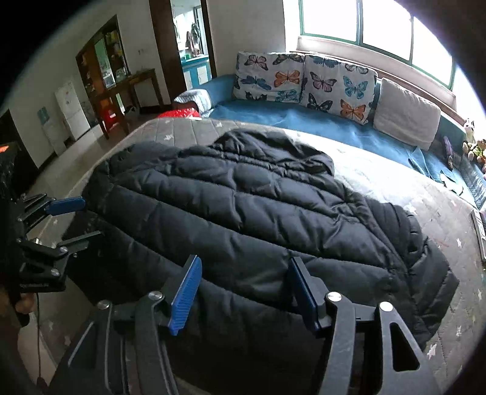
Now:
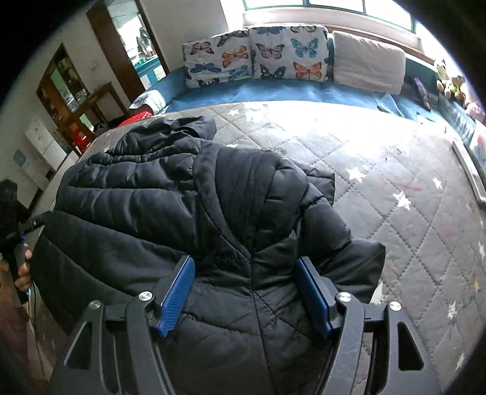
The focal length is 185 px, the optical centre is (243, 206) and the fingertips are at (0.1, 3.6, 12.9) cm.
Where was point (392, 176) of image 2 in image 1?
[434, 235]
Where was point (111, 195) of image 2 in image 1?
[263, 204]
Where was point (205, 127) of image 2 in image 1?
[332, 166]
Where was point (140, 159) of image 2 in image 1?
[272, 168]
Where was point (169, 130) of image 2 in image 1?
[296, 157]
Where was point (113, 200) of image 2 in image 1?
[273, 212]
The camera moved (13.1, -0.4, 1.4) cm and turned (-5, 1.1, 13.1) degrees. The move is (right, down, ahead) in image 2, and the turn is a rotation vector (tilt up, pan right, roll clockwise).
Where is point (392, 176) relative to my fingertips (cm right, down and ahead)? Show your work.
Match in image 1: (434, 235)
Lens distortion: too large to triangulate
Depth by eye ≈ 15.5 cm
Right of the camera ≈ 16.8 cm
Down from the camera ≈ -3.4 cm
Offset = (right, down, depth) - fingertips = (16.8, -3.4, 15.5) - (0.1, 3.6, 12.9) = (16.7, -7.0, 2.6) cm
If I closed now, would that point be between the fingertips? no
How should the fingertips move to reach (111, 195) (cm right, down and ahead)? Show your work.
Match in image 1: (263, 204)
Lens distortion: too large to triangulate
Depth by eye ≈ 13.8 cm
Right of the camera ≈ -12.1 cm
Down from the camera ≈ -1.0 cm
Offset = (right, down, depth) - fingertips = (-12.1, -1.0, 13.8) - (0.1, 3.6, 12.9) = (-12.2, -4.6, 0.9) cm
If I closed now, would that point be between the fingertips? no
